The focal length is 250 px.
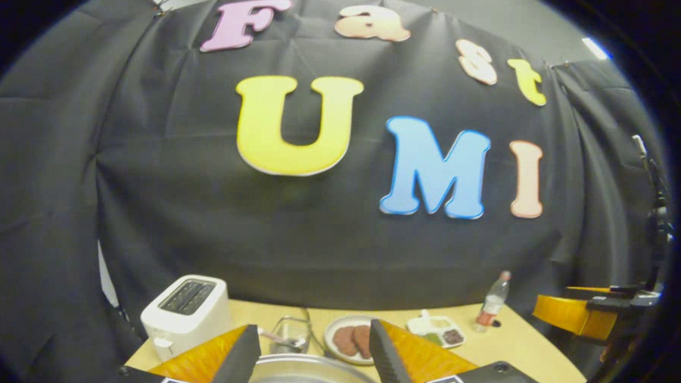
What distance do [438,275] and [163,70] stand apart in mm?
1339

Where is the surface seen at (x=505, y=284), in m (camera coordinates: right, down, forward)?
(0.520, 0.295, 0.563)

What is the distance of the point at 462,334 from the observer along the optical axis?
0.54m

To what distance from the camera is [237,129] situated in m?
0.68

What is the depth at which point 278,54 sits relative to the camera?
699mm

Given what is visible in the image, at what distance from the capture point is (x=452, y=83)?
0.76 m

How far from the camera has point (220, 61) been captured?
0.67 meters

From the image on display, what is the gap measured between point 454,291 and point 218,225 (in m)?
0.89

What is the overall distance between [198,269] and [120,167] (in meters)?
0.53

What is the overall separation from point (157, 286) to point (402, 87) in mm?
1218

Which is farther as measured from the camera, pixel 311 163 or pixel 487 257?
pixel 487 257

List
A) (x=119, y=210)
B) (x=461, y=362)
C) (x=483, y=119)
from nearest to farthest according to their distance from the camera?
(x=461, y=362) → (x=119, y=210) → (x=483, y=119)

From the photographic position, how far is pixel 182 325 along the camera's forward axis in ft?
0.99

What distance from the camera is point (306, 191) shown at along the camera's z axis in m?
0.70

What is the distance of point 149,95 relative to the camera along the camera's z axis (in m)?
0.62

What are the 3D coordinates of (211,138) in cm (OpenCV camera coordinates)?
(-39.3, -20.2, 66.3)

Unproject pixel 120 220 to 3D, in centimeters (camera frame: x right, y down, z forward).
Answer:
(-80.0, 9.0, 61.0)

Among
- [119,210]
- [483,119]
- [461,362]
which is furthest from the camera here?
[483,119]

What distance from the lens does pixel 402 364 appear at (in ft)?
0.26

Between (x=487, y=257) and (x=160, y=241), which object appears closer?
(x=160, y=241)

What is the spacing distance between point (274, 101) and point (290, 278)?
637 mm

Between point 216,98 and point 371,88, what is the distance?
506 millimetres

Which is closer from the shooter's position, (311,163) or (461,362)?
(461,362)
